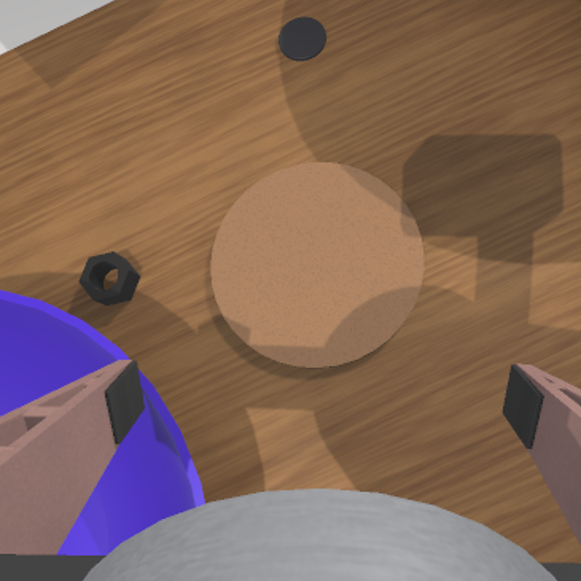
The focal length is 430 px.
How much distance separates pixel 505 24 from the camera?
0.655 ft

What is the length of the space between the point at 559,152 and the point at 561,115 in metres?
0.017

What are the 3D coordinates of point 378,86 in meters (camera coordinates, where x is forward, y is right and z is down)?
(0.202, 0.040, -0.091)

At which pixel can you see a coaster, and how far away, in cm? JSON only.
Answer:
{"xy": [317, 265], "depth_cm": 18.0}

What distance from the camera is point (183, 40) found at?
0.225 m

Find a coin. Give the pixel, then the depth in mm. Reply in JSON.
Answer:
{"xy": [301, 38], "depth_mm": 212}

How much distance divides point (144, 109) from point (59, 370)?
0.127 m

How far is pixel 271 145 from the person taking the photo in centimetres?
20.3

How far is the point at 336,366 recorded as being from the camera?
172mm

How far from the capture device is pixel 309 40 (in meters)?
0.211

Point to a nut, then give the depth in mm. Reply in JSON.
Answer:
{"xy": [97, 277], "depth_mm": 194}

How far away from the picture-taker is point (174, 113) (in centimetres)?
21.5

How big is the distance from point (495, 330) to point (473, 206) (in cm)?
5.3

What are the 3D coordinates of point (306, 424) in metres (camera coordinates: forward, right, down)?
(0.168, 0.007, 0.053)

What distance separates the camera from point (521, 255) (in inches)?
6.76

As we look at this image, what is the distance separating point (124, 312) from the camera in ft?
0.633
